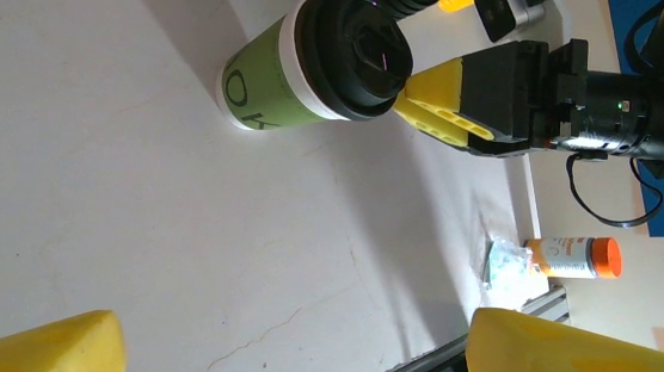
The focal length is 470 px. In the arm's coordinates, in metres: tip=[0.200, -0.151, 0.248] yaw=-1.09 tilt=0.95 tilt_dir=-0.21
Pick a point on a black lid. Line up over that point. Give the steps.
Black lid: pixel (356, 63)
Going straight down, the gripper lands at: (23, 292)
Gap right in the image: about 0.144 m
Gap up in the image: about 0.136 m
Image right, in the arm's axes = (cos(yaw), sin(yaw)) = (cos(-1.09), sin(-1.09)) = (0.462, -0.887)
Image up, in the arm's axes = (-sin(yaw), cos(yaw)) = (0.887, 0.462)
Move = gap right * image right + gap up * image up = 0.144 * (0.462, -0.887) + 0.136 * (0.887, 0.462) = (0.187, -0.065) m
Goal = tip + move = (0.200, -0.151) + (0.187, -0.065) = (0.387, -0.216) m
Distance to move = sqrt(0.187^2 + (-0.065)^2) = 0.198 m
Already lined up (within 0.02 m)? 0.198 >= 0.02, so no
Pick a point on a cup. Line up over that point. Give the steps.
Cup: pixel (332, 61)
Going straight down, the gripper lands at: (23, 292)
Gap right in the image: about 0.128 m
Gap up in the image: about 0.134 m
Image right, in the arm's axes = (cos(yaw), sin(yaw)) = (cos(-1.09), sin(-1.09)) = (0.462, -0.887)
Image up, in the arm's axes = (-sin(yaw), cos(yaw)) = (0.887, 0.462)
Move = gap right * image right + gap up * image up = 0.128 * (0.462, -0.887) + 0.134 * (0.887, 0.462) = (0.178, -0.052) m
Goal = tip + move = (0.200, -0.151) + (0.178, -0.052) = (0.378, -0.203) m
Distance to move = sqrt(0.178^2 + (-0.052)^2) = 0.185 m
Already lined up (within 0.02 m)? 0.185 >= 0.02, so no
